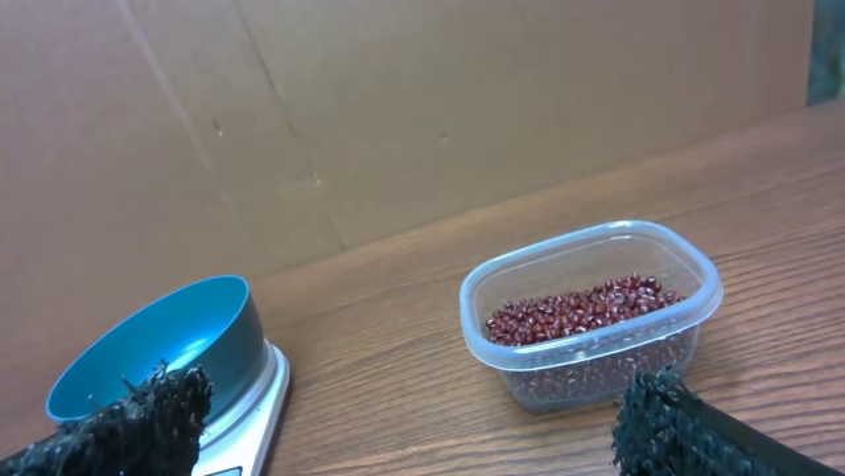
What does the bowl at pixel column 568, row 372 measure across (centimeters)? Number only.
15.1
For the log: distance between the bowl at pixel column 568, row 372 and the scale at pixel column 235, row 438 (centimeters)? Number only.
26.3
